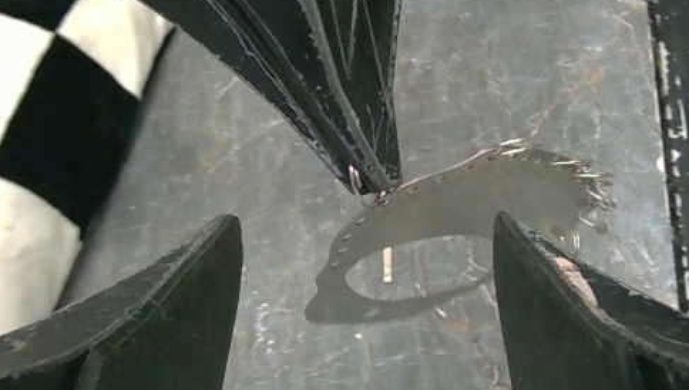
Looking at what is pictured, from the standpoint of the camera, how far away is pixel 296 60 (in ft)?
0.47

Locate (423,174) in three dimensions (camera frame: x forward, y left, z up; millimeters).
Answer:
(485, -63, 17)

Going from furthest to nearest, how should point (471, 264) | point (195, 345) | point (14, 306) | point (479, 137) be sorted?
point (14, 306) > point (479, 137) > point (471, 264) > point (195, 345)

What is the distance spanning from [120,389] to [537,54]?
1.520 ft

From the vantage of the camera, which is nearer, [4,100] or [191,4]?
[191,4]

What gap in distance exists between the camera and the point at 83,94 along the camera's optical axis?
595mm

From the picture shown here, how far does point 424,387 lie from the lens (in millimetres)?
416

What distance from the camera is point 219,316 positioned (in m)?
0.13

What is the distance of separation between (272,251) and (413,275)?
130 millimetres

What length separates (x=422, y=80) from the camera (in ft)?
1.73

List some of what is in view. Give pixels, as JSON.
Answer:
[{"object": "keyring", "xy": [457, 194]}]

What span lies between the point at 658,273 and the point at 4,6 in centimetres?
58.0

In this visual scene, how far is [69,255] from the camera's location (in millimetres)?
587

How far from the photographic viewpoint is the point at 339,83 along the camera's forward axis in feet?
0.49

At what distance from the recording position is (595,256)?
15.72 inches

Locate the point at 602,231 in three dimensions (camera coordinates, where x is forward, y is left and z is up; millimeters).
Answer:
(403, -172, -24)

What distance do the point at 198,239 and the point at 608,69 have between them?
0.41m

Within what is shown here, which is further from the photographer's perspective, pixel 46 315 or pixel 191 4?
pixel 46 315
